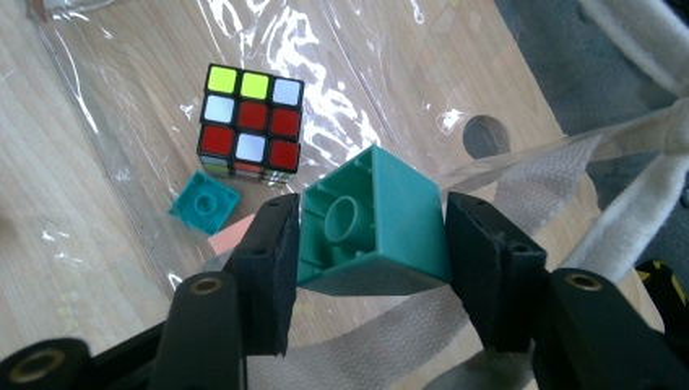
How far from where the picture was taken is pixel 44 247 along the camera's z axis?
21.4 centimetres

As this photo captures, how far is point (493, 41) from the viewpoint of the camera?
1.089 feet

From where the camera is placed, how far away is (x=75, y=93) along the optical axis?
0.755ft

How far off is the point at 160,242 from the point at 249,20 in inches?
6.94

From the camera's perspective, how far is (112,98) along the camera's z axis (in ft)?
0.774

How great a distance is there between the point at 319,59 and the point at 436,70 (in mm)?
105

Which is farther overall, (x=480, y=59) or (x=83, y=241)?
(x=480, y=59)

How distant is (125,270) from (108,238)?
0.024m

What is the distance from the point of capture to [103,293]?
0.219 m

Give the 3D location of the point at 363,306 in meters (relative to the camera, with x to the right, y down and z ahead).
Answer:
(0.014, 0.082, 0.262)

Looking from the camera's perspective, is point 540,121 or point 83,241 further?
point 540,121

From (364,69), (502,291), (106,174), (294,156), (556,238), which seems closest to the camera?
(502,291)

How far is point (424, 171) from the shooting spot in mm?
292

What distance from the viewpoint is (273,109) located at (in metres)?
0.204

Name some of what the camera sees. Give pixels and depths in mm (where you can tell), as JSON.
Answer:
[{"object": "teal-green toy block", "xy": [369, 226]}, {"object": "small teal block", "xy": [203, 202], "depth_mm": 236}]

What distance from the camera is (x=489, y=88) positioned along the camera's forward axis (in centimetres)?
32.4

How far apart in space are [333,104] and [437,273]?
212 millimetres

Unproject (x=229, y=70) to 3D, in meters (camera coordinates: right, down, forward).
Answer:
(-0.065, -0.071, 0.202)
